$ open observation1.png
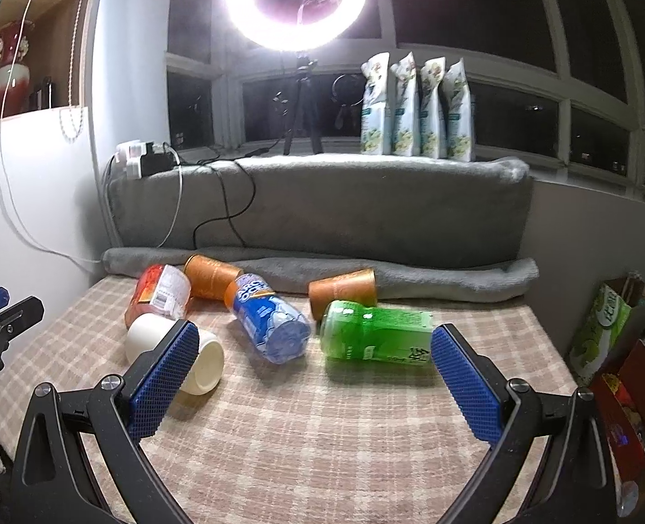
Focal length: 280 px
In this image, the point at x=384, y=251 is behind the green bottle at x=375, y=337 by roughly 164 millimeters.
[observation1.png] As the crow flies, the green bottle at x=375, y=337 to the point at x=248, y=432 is 158 millimeters.
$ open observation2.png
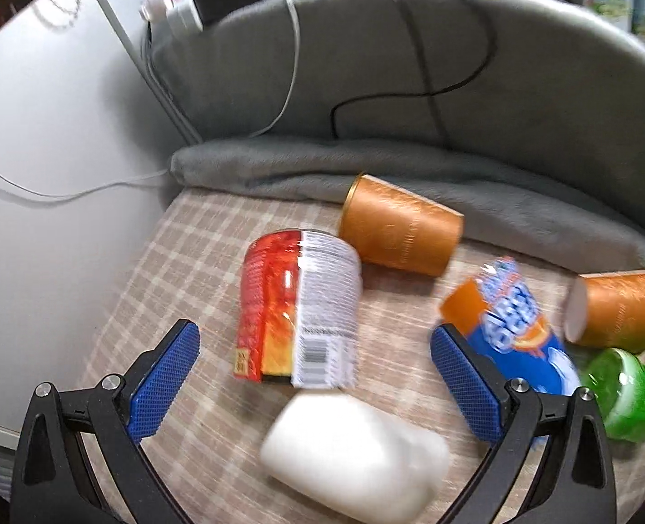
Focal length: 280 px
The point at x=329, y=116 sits 248 millimeters from the camera.
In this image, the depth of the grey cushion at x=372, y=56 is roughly 170 millimeters.
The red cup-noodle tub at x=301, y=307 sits 153 millimeters from the camera.
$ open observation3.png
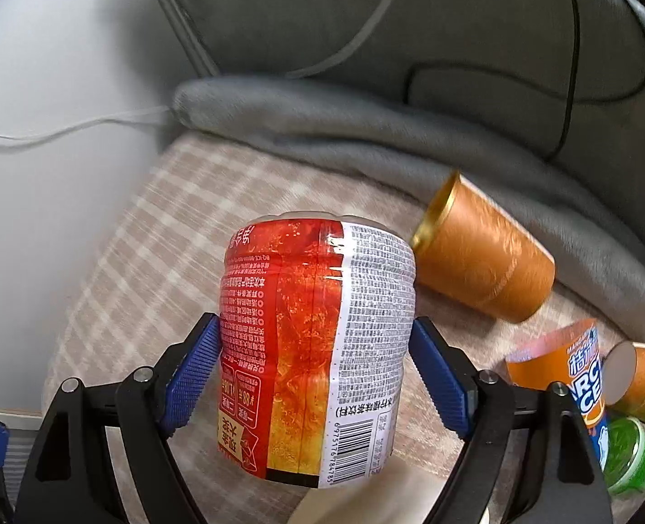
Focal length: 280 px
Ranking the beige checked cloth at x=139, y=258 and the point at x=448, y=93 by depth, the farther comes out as the beige checked cloth at x=139, y=258.
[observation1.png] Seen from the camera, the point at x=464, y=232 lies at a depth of 406 millimeters.
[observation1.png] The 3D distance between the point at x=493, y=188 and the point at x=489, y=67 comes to 966 millimeters.
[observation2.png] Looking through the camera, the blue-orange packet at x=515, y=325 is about 131 millimeters away.
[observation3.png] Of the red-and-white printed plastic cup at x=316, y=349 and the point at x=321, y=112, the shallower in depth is the red-and-white printed plastic cup at x=316, y=349.
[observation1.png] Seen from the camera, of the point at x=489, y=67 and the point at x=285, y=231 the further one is the point at x=489, y=67.
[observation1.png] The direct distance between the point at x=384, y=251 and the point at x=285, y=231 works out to 163 millimeters.
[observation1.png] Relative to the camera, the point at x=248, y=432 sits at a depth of 221 millimeters.
